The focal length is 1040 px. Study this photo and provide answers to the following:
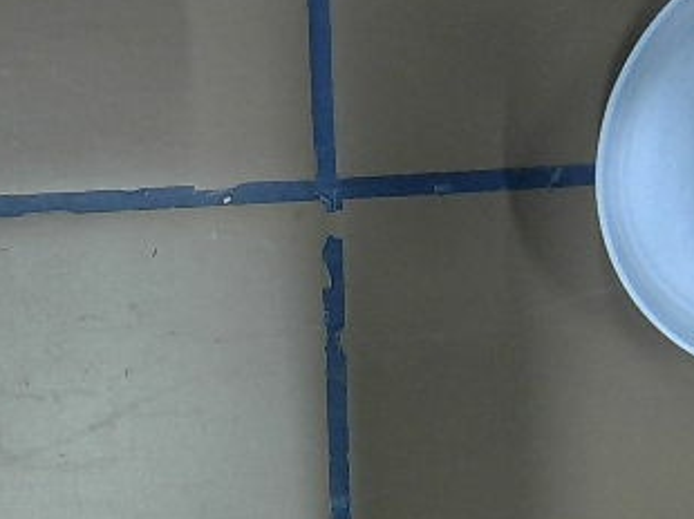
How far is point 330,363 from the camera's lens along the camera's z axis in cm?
50.6

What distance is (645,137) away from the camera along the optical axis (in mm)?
501

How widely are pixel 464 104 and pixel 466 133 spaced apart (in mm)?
13

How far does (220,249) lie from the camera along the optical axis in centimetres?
49.4

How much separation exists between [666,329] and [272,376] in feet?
0.608

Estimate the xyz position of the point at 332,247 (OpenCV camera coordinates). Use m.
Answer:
(-0.007, -0.006, 0.499)

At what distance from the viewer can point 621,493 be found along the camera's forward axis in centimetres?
52.8

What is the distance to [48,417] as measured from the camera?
0.497 metres

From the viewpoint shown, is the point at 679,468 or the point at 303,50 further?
the point at 679,468

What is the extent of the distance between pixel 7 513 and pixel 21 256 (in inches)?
5.21

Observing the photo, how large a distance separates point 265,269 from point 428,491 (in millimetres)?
139

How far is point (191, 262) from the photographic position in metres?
0.494

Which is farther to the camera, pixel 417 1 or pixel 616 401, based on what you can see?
pixel 616 401

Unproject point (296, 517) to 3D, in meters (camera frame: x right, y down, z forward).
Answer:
(-0.025, 0.131, 0.515)

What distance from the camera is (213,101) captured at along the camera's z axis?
1.592 ft

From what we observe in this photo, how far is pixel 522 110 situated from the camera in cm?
49.9

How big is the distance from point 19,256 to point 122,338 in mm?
63

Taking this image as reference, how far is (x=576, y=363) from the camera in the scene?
51.7cm

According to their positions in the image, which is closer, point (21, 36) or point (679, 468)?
point (21, 36)

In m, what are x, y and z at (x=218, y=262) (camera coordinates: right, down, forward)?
(-0.062, 0.002, 0.495)

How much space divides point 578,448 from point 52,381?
26.3 centimetres
